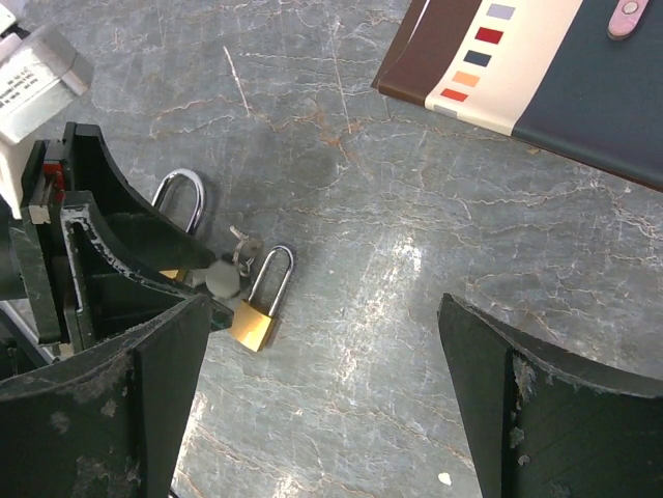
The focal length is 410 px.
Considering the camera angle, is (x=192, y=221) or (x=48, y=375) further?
(x=192, y=221)

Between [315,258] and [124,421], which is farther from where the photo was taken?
[315,258]

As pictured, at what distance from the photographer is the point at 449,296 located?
14.3cm

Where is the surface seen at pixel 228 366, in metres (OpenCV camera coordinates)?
(-0.075, 0.087, 0.300)

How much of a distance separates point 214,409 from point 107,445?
241 mm

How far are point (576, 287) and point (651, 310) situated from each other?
0.104ft

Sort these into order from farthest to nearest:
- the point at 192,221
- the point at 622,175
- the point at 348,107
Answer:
the point at 192,221
the point at 348,107
the point at 622,175

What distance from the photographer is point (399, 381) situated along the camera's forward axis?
0.240m

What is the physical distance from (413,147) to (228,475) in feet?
0.865

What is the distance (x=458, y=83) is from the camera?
23.1 cm

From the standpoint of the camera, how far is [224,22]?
1.073 feet

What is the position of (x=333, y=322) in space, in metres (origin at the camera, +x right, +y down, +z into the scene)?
(0.002, 0.047, 0.263)

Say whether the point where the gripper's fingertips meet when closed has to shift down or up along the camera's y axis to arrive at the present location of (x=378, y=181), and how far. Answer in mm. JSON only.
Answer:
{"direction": "up", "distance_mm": 64}

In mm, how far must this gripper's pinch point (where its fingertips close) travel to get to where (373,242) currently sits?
112

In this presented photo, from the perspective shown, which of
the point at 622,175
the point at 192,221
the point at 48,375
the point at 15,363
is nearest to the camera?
the point at 48,375

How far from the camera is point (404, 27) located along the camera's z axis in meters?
0.254

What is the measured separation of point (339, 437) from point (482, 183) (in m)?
0.178

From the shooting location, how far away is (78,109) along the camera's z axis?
1.358ft

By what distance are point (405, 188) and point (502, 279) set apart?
3.04 inches

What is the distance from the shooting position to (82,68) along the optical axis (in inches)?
6.64

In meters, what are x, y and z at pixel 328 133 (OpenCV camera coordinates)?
(-0.001, -0.079, 0.275)

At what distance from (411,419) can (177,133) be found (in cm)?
28.7

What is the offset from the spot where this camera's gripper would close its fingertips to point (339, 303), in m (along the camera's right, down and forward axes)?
(0.008, 0.014, 0.113)

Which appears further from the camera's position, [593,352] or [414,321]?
[414,321]

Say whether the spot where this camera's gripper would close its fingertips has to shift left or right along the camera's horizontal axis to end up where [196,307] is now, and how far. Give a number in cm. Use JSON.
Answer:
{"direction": "left", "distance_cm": 4.3}

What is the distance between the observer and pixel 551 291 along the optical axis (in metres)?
0.208

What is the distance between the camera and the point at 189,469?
1.021 ft
